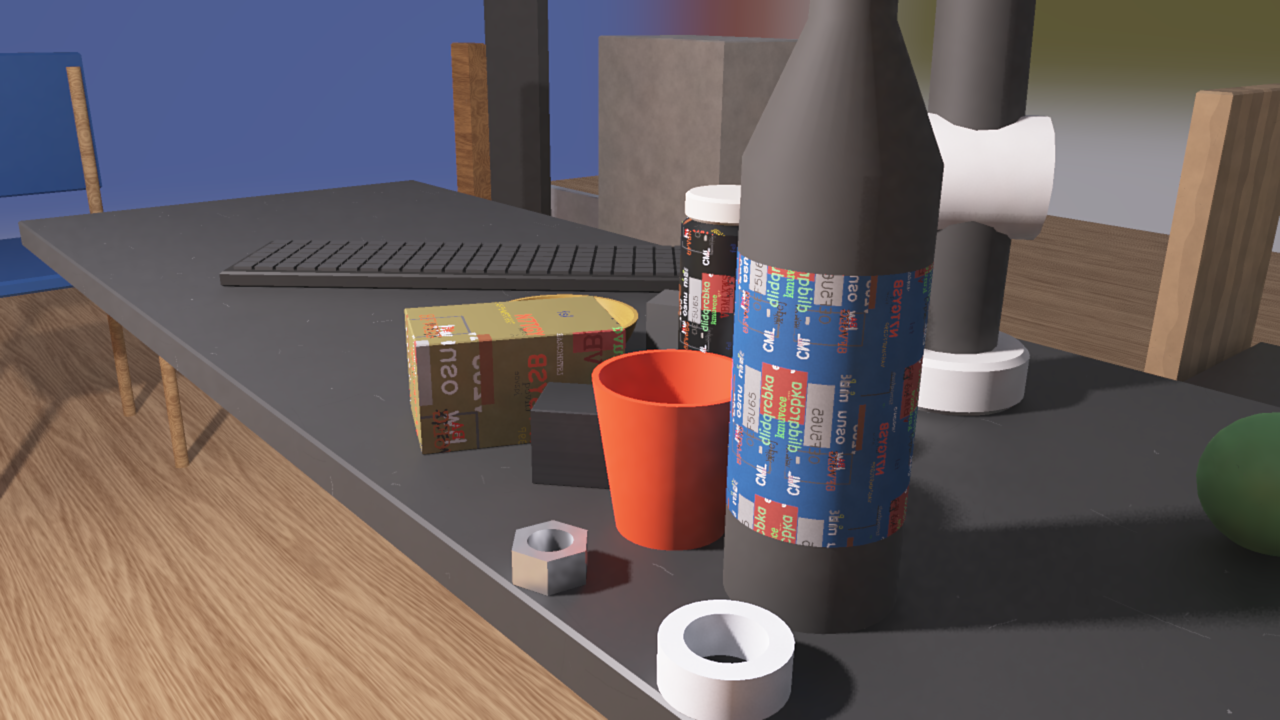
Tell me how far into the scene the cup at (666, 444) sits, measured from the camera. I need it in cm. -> 44.6 centimeters
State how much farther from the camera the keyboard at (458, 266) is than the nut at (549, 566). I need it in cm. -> 48.7 centimeters
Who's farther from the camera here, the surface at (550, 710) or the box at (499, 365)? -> the surface at (550, 710)
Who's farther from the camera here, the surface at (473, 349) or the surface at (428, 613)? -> the surface at (428, 613)
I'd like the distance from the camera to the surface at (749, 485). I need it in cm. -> 40.7 centimeters
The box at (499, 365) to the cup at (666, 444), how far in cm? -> 15.4 centimeters
